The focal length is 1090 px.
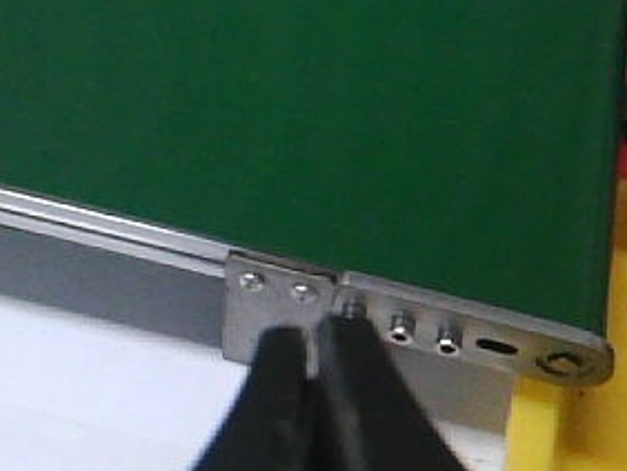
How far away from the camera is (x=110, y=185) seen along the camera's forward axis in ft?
1.07

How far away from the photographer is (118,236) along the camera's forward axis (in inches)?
12.76

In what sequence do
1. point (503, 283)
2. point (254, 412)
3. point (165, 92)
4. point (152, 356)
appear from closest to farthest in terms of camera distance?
1. point (254, 412)
2. point (503, 283)
3. point (165, 92)
4. point (152, 356)

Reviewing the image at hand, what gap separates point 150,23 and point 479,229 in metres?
0.13

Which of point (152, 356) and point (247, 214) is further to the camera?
point (152, 356)

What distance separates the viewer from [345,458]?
0.09m

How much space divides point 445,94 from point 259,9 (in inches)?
2.75

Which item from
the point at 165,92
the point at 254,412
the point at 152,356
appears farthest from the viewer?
the point at 152,356

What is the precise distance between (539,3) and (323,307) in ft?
0.44

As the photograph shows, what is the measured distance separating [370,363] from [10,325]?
0.29 m

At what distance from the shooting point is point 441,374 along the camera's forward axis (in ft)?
1.25

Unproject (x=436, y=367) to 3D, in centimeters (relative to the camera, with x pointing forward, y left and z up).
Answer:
(38.1, -4.2, -4.5)

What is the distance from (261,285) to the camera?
0.33 meters

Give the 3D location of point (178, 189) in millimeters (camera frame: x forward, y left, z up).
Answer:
(327, 40, 14)

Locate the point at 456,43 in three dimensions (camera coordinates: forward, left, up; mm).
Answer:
(363, -48, 64)

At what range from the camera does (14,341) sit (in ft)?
1.23

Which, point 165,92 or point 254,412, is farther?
point 165,92

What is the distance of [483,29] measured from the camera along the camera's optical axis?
36.7 cm

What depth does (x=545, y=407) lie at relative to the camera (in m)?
0.34

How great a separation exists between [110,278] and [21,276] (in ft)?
0.10

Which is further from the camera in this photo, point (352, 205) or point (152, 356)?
point (152, 356)

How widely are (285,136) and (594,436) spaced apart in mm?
142

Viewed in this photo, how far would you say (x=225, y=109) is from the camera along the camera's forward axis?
34.2cm
